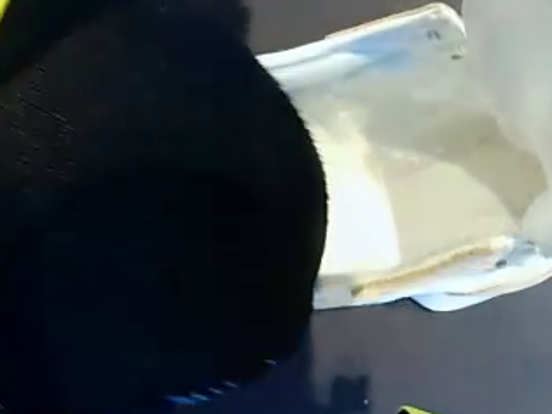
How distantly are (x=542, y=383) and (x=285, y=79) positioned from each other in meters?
0.26

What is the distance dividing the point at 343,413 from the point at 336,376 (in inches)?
0.89

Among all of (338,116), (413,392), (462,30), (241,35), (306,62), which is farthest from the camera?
(241,35)

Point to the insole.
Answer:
(14, 182)

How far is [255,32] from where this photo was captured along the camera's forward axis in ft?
0.74

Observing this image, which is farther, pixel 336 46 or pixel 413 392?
pixel 413 392

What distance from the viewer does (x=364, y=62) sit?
0.12 meters

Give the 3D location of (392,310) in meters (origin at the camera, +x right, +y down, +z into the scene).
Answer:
(0.065, 0.055, 0.192)

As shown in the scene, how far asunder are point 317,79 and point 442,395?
0.19 meters

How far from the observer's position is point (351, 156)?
0.18 metres

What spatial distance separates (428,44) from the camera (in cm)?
11.1

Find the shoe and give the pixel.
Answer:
(434,163)

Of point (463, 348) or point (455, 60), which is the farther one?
point (463, 348)

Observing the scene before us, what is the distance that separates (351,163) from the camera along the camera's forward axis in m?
0.18

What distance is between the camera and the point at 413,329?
0.19 meters

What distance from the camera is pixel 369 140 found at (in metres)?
0.17

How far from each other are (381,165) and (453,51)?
0.08 metres

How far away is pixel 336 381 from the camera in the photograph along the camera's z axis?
182 mm

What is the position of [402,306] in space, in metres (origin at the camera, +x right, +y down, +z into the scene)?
(0.072, 0.054, 0.193)
